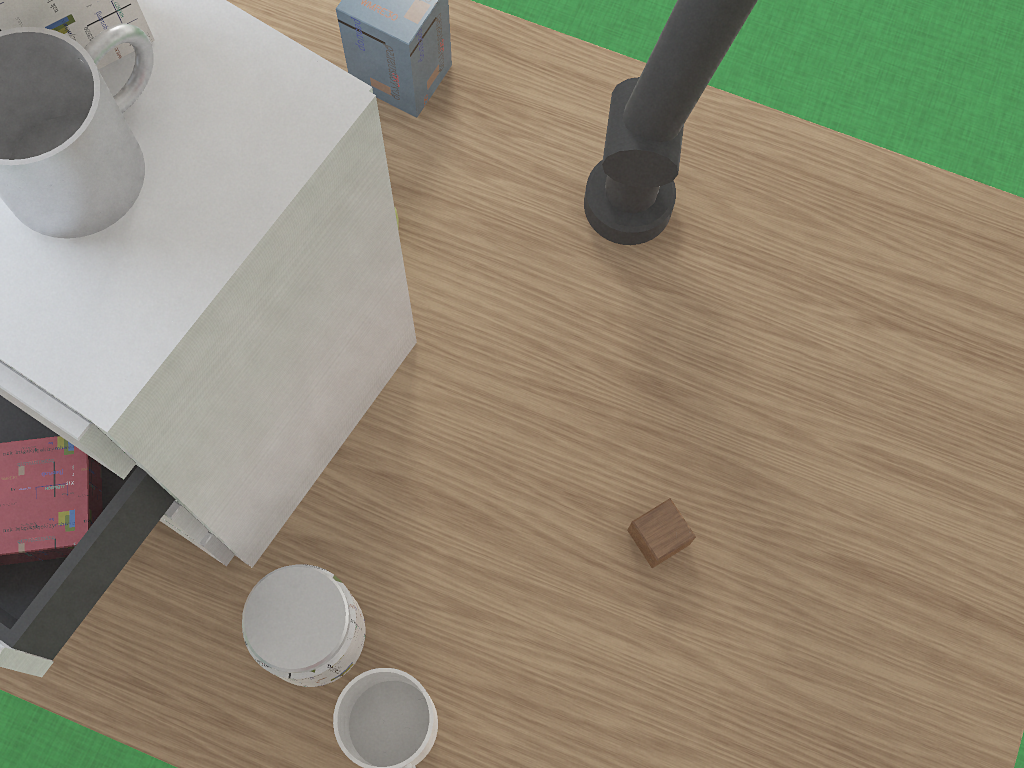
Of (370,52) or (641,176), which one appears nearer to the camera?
(641,176)

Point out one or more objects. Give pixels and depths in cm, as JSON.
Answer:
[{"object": "box", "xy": [397, 48], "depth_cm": 108.2}, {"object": "mug", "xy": [52, 113], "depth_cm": 69.9}]

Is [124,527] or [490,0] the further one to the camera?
[490,0]

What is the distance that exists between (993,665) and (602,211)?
51.6 centimetres

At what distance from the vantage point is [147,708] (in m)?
1.00

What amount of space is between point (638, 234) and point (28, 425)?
1.803 feet

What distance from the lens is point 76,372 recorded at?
65.9cm

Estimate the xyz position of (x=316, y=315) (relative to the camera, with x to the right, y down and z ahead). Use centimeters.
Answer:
(-13.3, -4.7, 83.5)

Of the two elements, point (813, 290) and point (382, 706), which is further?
point (813, 290)

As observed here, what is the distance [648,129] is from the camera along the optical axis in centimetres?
97.6

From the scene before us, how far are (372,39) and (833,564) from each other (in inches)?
24.12

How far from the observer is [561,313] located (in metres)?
1.12

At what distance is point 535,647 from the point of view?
1.02m

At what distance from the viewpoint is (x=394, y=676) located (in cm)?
97.0

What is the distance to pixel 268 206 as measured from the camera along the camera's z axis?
69.2 centimetres

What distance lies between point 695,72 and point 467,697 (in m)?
0.53

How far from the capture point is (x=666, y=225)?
1144mm

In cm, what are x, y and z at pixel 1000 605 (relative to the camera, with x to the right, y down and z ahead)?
(41.6, 18.9, 104.3)
